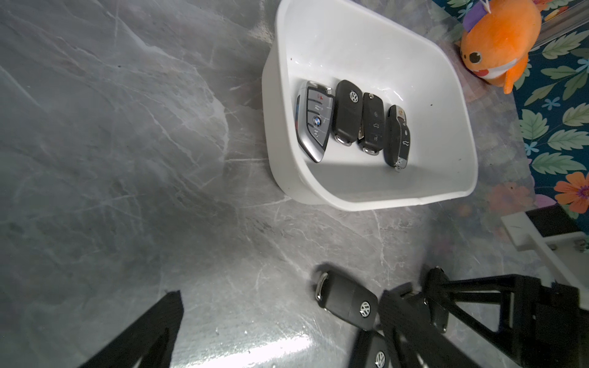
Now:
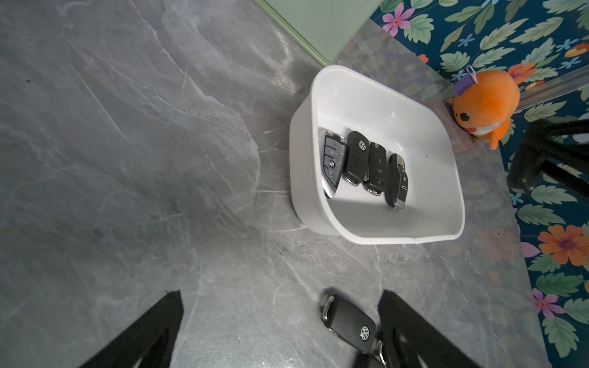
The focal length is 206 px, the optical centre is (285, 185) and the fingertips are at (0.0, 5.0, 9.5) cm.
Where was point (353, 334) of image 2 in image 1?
[351, 312]
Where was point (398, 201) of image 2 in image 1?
[399, 159]
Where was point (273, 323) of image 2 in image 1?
[258, 309]
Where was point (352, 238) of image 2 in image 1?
[345, 206]
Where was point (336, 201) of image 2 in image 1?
[324, 165]
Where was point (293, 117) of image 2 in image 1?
[264, 67]
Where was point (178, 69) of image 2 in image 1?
[105, 12]
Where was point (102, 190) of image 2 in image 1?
[14, 174]
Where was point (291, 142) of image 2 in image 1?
[264, 98]
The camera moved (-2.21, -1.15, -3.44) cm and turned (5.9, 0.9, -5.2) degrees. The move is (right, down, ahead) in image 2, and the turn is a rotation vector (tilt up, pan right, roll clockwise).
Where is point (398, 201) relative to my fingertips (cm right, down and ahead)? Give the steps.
In image 1: (399, 159)
Lens distortion: small, but non-square pixels can throw off triangulation
Depth by eye ≈ 28.3 cm
Right of the camera ≈ 15.6 cm
Down from the camera ≈ 2.0 cm
From the fingertips = (right, down, depth) - fingertips = (15.6, 2.0, 28.3) - (0.0, 5.0, 9.5) = (15.6, -3.0, 18.8) cm
Between the fingers? no
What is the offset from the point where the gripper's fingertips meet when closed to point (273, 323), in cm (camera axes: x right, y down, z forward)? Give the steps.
In image 1: (258, 309)
Lens distortion: small
Without the rotation = (258, 309) rotated by (-5.9, -0.9, 5.2) degrees = (240, 337)
Disparity in x = 240 - 273 = -33 px
Pixels from centre = 240 - 285 = -45 px
Depth = (focal length * move right - pixels from centre * move ahead) / disparity = (206 * (-2.21) - (-45) * (-3.44)) / (-33) = (-455.26 - 154.8) / (-33) = -610.06 / (-33) = 18.5 cm
Right of the camera ≈ -1.0 cm
Down from the camera ≈ 11.6 cm
From the fingertips = (right, down, depth) - fingertips = (-1.0, 11.6, 18.5) - (0.0, 5.0, 9.5) = (-1.0, 6.6, 9.0) cm
Between the fingers? no
